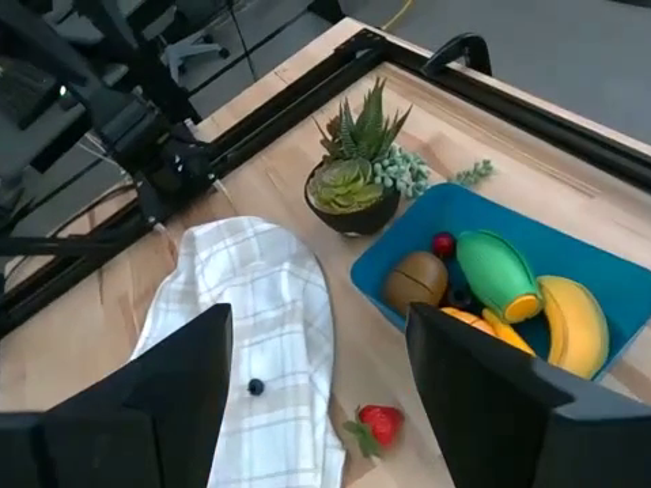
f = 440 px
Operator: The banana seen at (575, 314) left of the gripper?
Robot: No
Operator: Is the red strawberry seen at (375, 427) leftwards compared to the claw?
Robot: No
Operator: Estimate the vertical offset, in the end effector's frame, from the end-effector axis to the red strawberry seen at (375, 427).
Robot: Go 190 mm down.
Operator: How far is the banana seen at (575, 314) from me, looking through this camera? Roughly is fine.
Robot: 314 mm from the camera.
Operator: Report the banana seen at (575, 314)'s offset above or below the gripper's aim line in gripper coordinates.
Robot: Move 101 mm down.
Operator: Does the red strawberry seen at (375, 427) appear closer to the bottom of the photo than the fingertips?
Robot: Yes.
